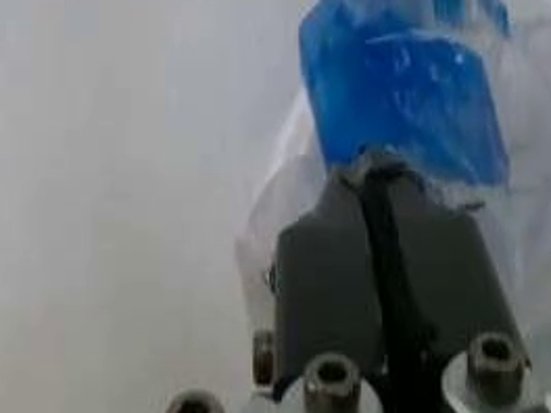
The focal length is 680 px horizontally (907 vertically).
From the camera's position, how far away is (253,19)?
52.1 cm

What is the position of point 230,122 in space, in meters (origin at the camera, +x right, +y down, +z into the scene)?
(-0.036, -0.051, 0.542)

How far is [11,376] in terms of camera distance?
0.695 meters

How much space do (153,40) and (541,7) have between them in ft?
1.012

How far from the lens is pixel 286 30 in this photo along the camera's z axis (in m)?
0.510

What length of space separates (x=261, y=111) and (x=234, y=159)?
3.9cm

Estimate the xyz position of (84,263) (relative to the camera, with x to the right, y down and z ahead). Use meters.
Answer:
(-0.176, 0.039, 0.631)

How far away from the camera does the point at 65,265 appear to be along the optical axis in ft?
2.105

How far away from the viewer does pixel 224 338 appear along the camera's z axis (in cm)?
57.2

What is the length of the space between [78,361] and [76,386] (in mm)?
20

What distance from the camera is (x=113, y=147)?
23.53 inches

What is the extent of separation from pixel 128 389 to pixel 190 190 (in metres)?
0.161

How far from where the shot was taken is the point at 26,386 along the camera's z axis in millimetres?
687

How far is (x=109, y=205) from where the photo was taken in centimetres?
60.9

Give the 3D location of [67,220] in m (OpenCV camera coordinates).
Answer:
(-0.192, 0.009, 0.633)

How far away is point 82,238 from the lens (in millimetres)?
628
